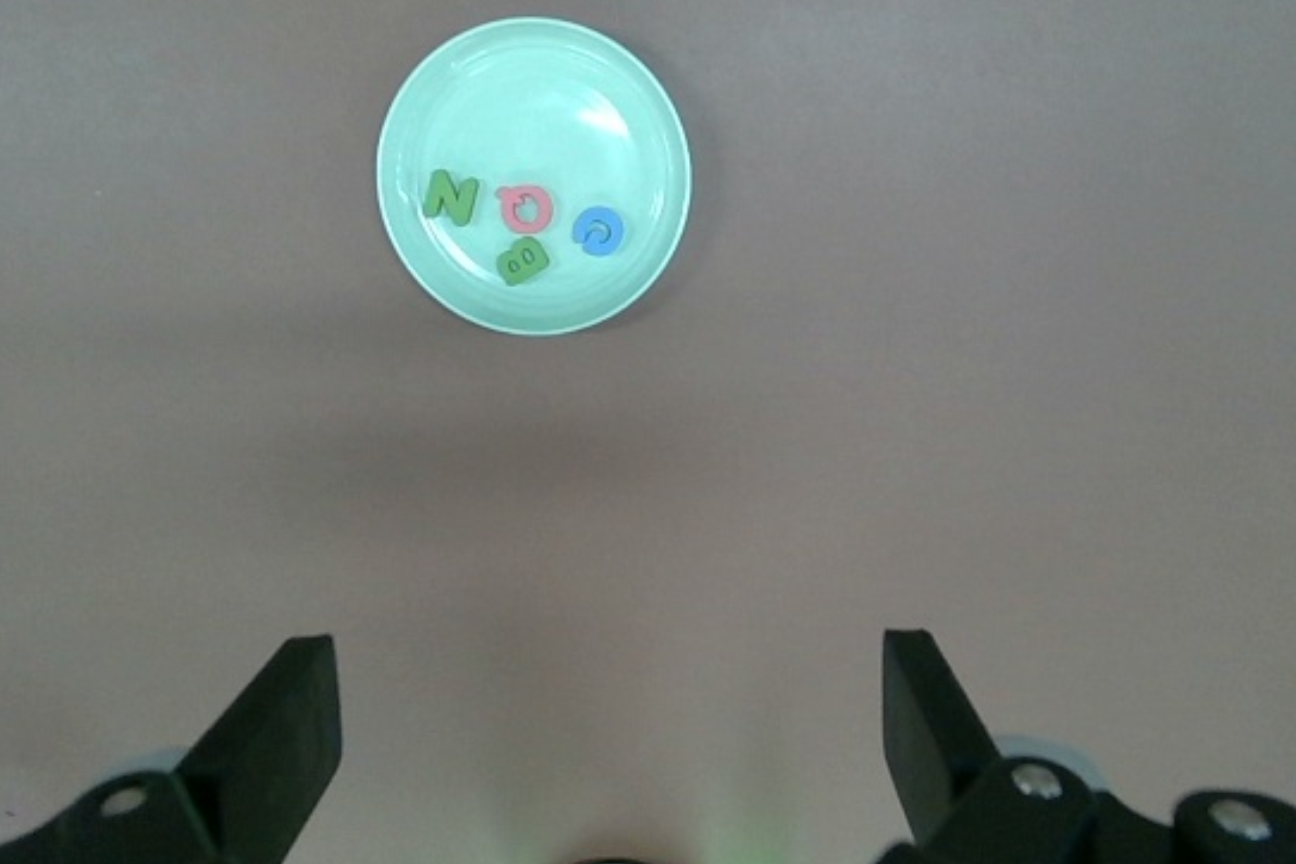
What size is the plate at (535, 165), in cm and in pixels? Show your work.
Actual span ≈ 19.9 cm
Edges: (534, 17), (534, 335)
Apparent span = 335 − 17 = 318 px
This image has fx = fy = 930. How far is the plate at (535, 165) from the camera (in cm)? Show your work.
Distance = focal length × actual span ÷ apparent span = 930 × 19.9 ÷ 318 = 58.2 cm
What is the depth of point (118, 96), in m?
0.604
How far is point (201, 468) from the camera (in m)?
0.645
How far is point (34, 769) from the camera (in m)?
0.686
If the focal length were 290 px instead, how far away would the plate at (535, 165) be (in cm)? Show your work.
Distance = focal length × actual span ÷ apparent span = 290 × 19.9 ÷ 318 = 18.1 cm
